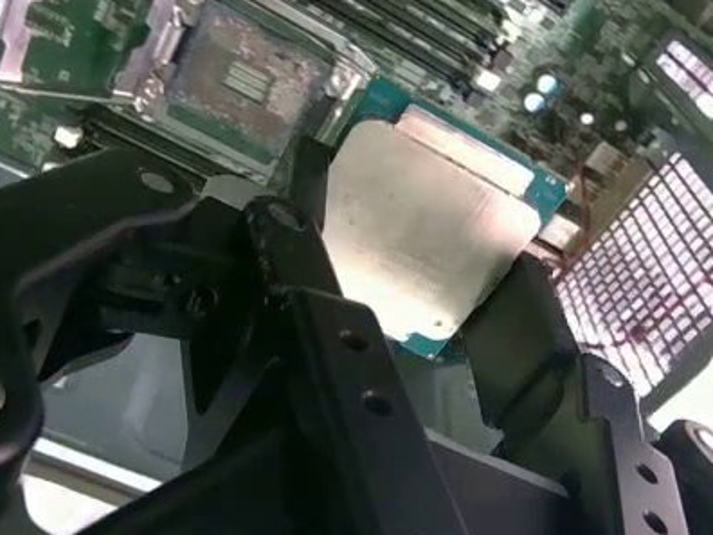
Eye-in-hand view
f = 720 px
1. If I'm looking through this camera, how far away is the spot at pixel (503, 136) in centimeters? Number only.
32.8
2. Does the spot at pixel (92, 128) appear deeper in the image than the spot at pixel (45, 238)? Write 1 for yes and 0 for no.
1
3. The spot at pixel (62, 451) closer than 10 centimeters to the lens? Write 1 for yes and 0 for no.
0
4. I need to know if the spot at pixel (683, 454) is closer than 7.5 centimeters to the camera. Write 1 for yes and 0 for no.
0
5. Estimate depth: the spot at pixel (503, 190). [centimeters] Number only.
14.2
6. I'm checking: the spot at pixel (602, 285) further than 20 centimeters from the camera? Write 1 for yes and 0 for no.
1
